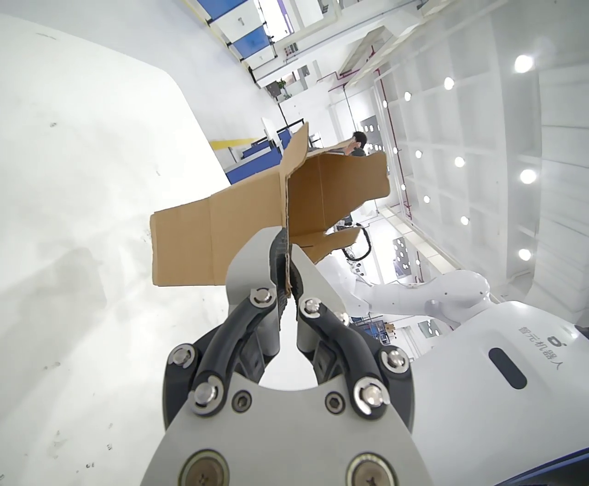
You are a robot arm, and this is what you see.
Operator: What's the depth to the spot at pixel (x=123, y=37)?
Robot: approximately 152 centimetres
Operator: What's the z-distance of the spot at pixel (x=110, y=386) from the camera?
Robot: approximately 21 centimetres
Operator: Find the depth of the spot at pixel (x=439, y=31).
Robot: approximately 386 centimetres
